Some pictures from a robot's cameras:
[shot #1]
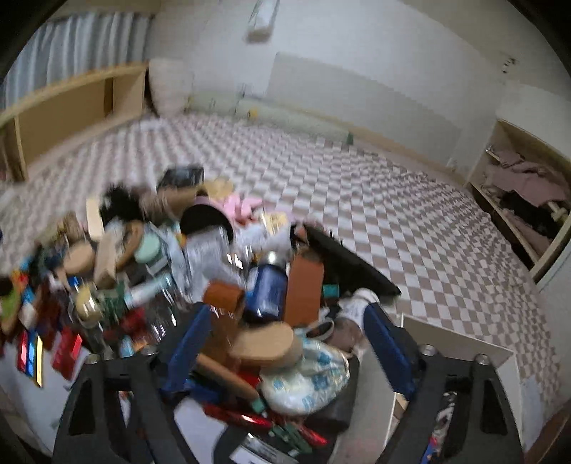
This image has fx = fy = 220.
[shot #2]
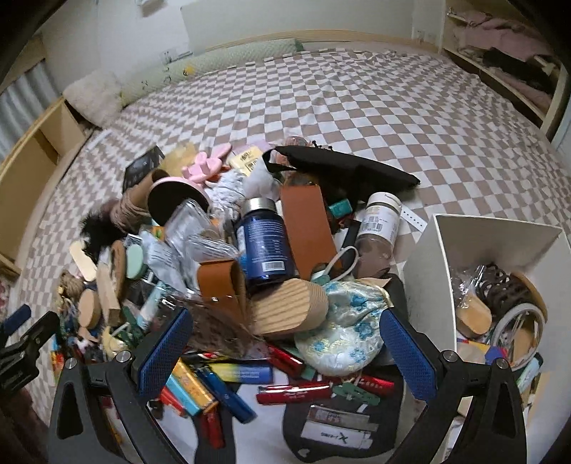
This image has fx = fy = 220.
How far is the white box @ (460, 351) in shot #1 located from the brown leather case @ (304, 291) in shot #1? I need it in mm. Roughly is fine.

254 mm

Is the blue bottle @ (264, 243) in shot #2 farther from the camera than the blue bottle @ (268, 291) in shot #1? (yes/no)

no

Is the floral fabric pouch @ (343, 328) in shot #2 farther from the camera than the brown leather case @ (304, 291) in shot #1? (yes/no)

no

